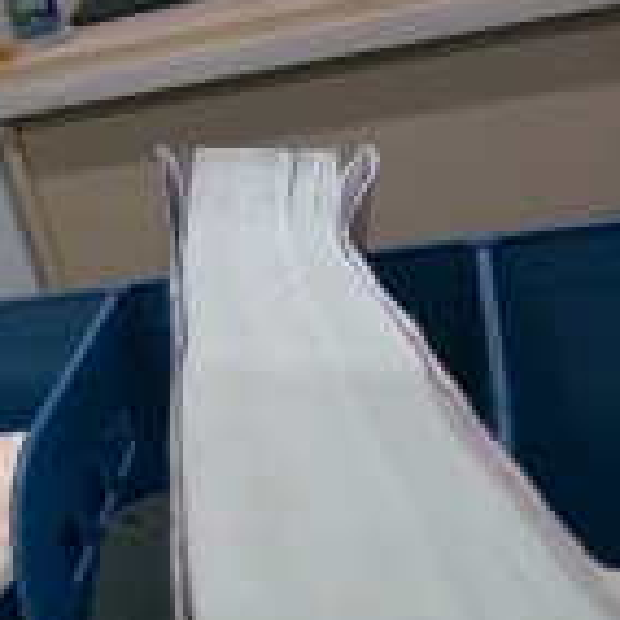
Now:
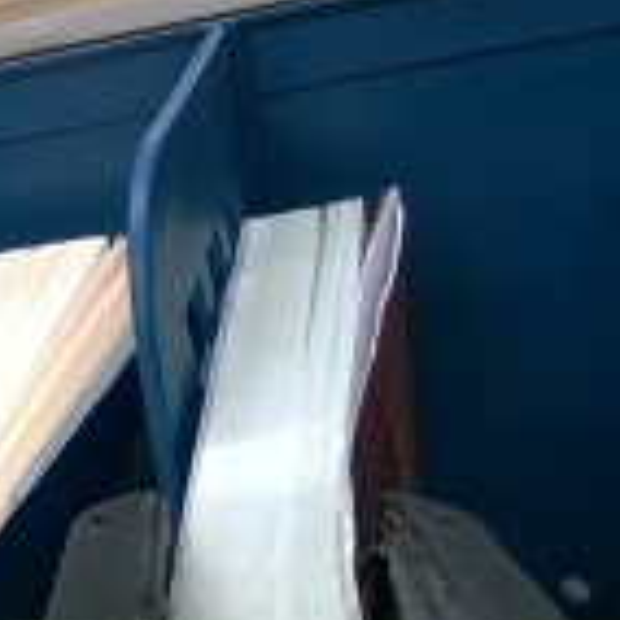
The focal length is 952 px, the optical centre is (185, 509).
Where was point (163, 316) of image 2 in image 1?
[35, 551]
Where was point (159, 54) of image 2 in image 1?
[78, 301]
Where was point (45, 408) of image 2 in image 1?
out of view
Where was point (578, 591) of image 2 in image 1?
out of view
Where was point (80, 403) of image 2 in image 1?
out of view
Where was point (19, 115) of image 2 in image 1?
out of view
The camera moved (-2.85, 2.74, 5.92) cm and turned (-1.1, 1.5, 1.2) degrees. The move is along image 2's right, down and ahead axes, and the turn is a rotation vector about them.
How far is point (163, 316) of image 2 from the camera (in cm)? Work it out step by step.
Same point in image 1: (35, 551)
Lens distortion: small
With the camera's turn undone = (35, 551) rotated by (1.1, -1.5, -1.2) degrees = (10, 536)
Parallax in y = 536 − 316 = 220 px
Pixels from centre = 536 − 509 = 27 px
Depth = (focal length × move down − pixels from centre × move ahead) ÷ parallax = (952 × 2.74 − 27 × 5.92) ÷ 220 = (2608.48 − 159.84) ÷ 220 = 2448.64 ÷ 220 = 11.1 cm
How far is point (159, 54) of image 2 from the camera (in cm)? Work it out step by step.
Same point in image 1: (78, 301)
Lens distortion: small
With the camera's turn undone = (78, 301) rotated by (1.1, -1.5, -1.2) degrees = (48, 284)
Parallax in y = 284 − 54 = 230 px
Pixels from centre = 284 − 509 = -225 px
Depth = (focal length × move down − pixels from centre × move ahead) ÷ parallax = (952 × 2.74 − (-225) × 5.92) ÷ 230 = (2608.48 − (-1332)) ÷ 230 = 3940.48 ÷ 230 = 17.1 cm
